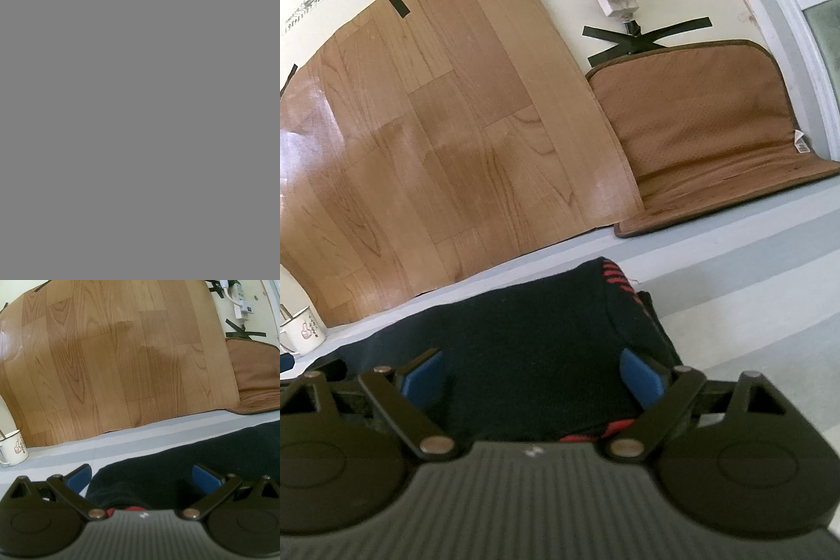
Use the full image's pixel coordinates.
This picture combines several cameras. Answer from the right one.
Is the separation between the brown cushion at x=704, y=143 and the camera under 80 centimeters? Yes
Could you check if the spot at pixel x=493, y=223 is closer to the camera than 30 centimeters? No
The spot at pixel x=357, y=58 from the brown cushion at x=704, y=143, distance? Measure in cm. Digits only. 55.0
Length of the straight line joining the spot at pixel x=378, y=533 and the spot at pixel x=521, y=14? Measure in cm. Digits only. 49.3
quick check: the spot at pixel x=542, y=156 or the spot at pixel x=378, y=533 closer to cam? spot at pixel x=378, y=533
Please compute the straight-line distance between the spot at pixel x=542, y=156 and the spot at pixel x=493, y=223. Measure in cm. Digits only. 12.1
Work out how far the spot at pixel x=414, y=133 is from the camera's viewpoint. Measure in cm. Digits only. 41.1
